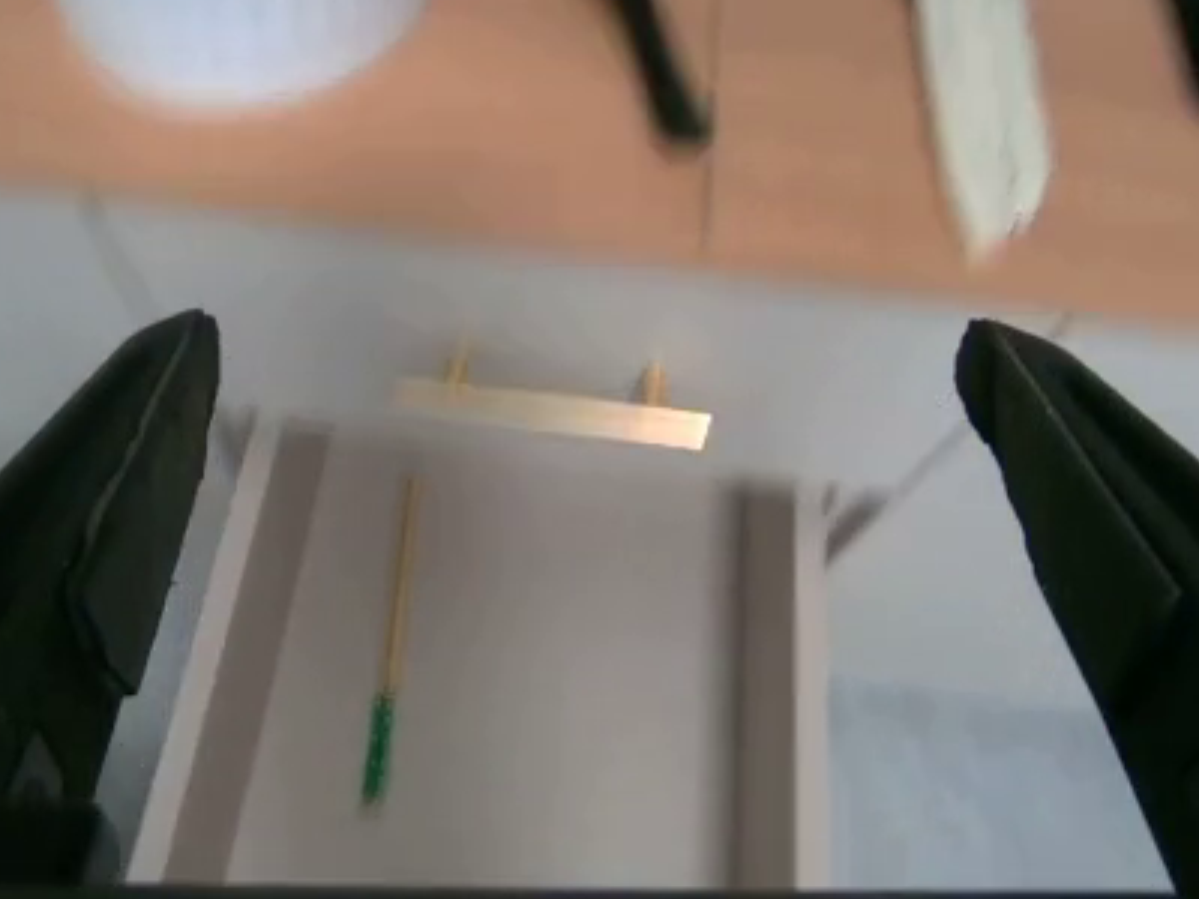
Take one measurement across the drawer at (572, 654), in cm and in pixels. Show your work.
Physical size: about 36.0 cm
Endpoints: (192, 651), (824, 657)
Size in the image = sqrt((824 - 192)^2 + (657 - 651)^2) = 632 px
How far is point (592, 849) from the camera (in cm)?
63.7
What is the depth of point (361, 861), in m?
0.62
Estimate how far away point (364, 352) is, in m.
0.45
